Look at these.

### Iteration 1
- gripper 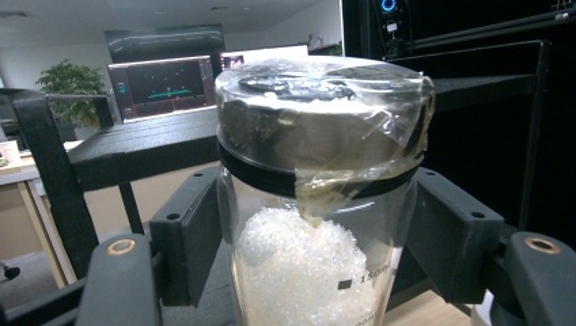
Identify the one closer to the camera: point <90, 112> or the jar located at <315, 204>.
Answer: The jar located at <315, 204>.
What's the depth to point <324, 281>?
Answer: 7.8 cm.
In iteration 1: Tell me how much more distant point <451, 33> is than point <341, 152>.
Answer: 102.6 cm.

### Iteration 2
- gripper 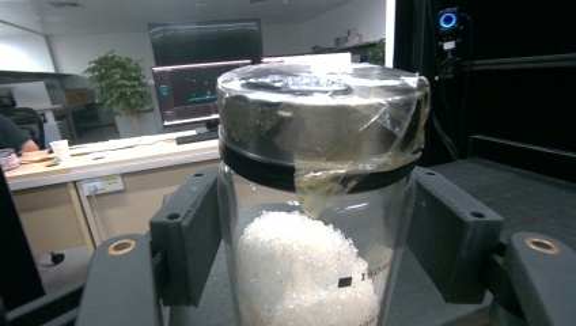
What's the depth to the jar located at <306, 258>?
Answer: 7.5 cm.
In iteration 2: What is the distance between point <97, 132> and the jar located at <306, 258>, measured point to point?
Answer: 571.4 cm.
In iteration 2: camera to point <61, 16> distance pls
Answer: 420.1 cm.
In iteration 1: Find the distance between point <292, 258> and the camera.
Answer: 7.7 cm.
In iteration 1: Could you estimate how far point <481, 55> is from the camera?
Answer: 102.9 cm.
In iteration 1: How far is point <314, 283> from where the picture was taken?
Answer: 7.8 cm.
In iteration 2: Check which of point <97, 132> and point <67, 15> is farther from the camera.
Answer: Point <97, 132>.
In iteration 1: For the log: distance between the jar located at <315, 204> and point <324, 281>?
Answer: 2.4 cm.
